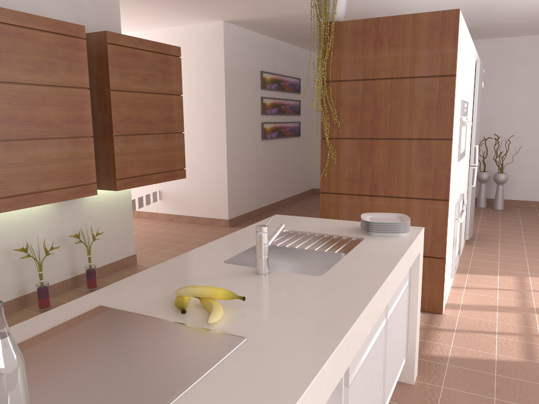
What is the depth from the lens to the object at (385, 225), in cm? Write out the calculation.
Edges: (360, 225), (409, 226)
Real size parallel to the image plane ≈ 23.5 cm
Size in pixels = sqrt((409 - 360)^2 + (226 - 225)^2) = 49 px
Focal length ≈ 470 px
Distance from the camera = focal length * real size / size in pixels = 470 * 23.5 / 49 = 225.4 cm
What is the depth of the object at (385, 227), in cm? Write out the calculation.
Edges: (360, 226), (409, 227)
Real size parallel to the image plane ≈ 23.5 cm
Size in pixels = sqrt((409 - 360)^2 + (227 - 226)^2) = 49 px
Distance from the camera = focal length * real size / size in pixels = 470 * 23.5 / 49 = 225.4 cm
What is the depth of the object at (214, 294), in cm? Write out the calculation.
Edges: (175, 291), (244, 297)
Real size parallel to the image plane ≈ 19.9 cm
Size in pixels = sqrt((244 - 175)^2 + (297 - 291)^2) = 69 px
Distance from the camera = focal length * real size / size in pixels = 470 * 19.9 / 69 = 135.6 cm
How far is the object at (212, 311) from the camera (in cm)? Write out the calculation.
Edges: (203, 297), (213, 323)
Real size parallel to the image plane ≈ 7.7 cm
Size in pixels = sqrt((213 - 203)^2 + (323 - 297)^2) = 28 px
Distance from the camera = focal length * real size / size in pixels = 470 * 7.7 / 28 = 129.2 cm
